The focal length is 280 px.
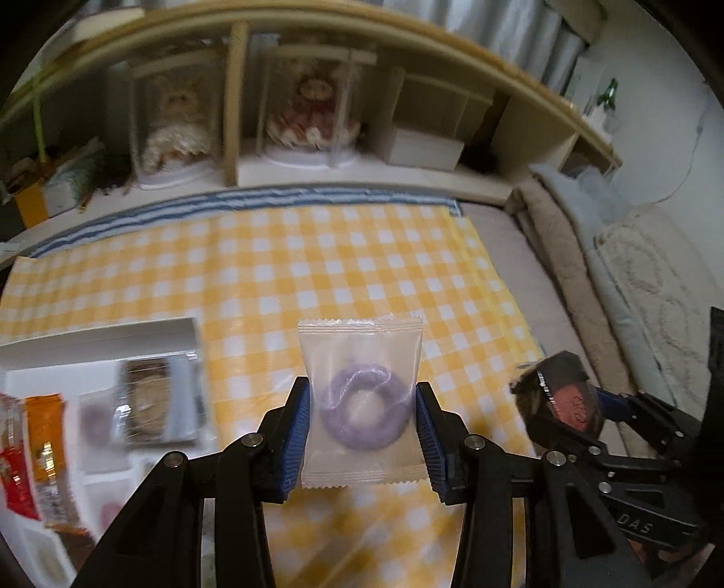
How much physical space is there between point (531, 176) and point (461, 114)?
0.785 feet

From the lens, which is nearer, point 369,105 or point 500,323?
point 500,323

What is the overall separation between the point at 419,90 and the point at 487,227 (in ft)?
0.854

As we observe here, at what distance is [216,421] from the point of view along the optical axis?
17.3 centimetres

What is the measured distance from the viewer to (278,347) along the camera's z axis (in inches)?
8.44

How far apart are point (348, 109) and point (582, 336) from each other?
19.07 inches

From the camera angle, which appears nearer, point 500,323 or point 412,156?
point 500,323

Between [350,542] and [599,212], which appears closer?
[350,542]

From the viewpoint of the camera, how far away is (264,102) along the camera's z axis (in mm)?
295

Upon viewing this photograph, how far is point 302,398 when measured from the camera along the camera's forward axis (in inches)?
4.11

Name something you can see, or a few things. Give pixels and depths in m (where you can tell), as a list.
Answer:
- yellow checked cloth [317,272]: 0.259 m
- white divided box [100,335]
- clear packet [361,398]

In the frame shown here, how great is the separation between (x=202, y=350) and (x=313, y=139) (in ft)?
0.978

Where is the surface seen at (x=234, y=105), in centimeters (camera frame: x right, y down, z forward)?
(-14.8, -24.8, 24.0)

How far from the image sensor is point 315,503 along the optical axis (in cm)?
16.6

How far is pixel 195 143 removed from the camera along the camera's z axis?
0.920 ft

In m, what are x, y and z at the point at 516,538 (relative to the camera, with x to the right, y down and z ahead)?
(0.137, 0.194, 0.171)

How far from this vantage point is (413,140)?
0.387 metres

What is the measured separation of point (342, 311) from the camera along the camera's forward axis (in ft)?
0.814
